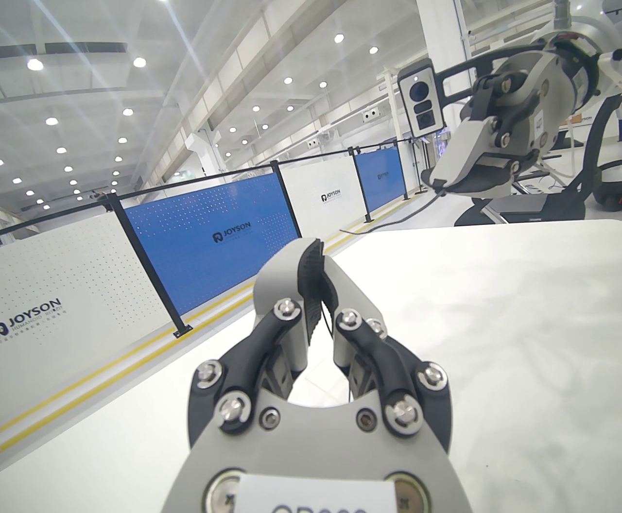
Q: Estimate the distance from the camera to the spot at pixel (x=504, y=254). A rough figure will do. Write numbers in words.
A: Forty-one centimetres
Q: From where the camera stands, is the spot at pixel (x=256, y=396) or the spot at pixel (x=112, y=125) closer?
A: The spot at pixel (x=256, y=396)
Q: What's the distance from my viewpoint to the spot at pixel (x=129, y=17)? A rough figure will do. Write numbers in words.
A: Three hundred five centimetres
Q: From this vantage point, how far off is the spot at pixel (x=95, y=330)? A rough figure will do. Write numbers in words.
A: One hundred fifty-five centimetres
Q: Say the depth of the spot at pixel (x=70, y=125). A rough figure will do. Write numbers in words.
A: Four hundred twelve centimetres
